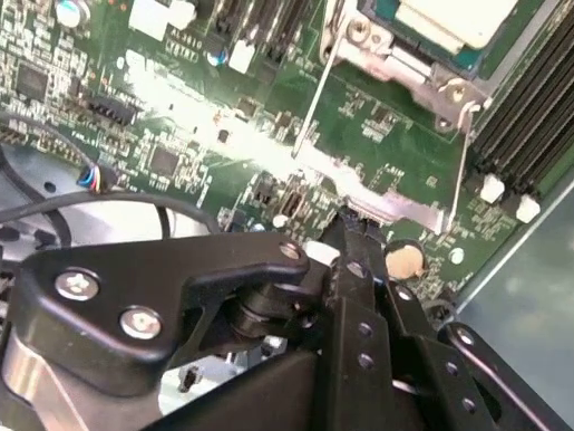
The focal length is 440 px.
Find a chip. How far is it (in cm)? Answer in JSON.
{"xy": [31, 83], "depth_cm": 17.8}
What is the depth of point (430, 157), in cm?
19.7
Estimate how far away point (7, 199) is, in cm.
20.3
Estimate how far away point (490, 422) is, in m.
0.08
